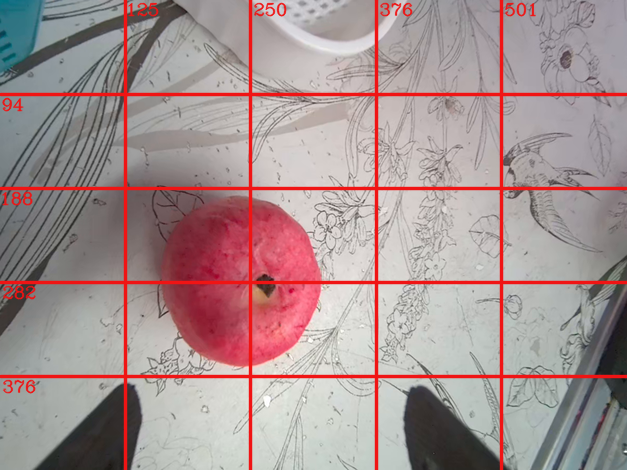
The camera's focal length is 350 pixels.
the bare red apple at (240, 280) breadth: 6.4 cm
